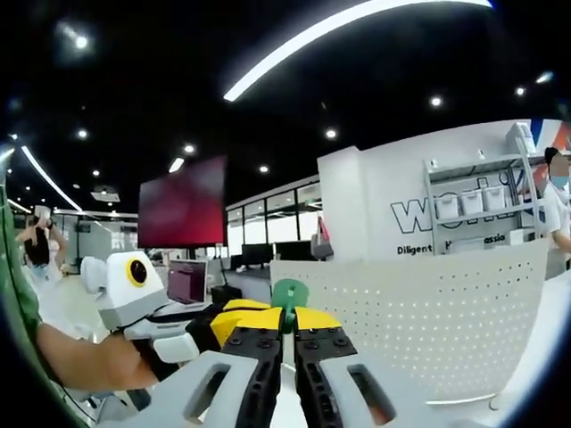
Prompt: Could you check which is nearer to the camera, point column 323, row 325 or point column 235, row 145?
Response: point column 323, row 325

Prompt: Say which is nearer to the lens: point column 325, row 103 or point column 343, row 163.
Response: point column 325, row 103

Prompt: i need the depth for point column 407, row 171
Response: 2.29 m

